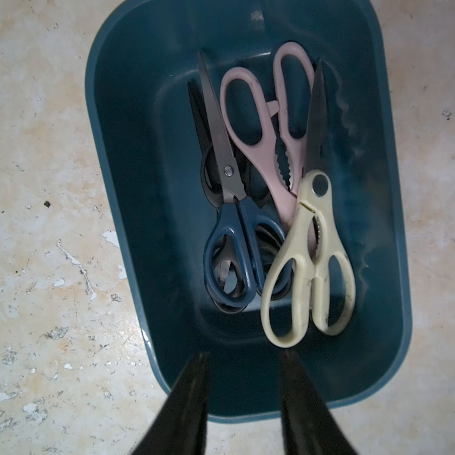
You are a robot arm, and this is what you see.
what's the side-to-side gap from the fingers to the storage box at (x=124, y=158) left 7.2cm
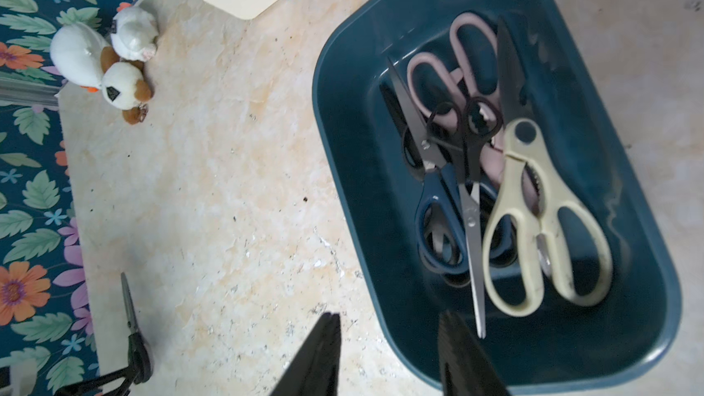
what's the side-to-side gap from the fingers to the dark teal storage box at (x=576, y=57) right 9.7cm
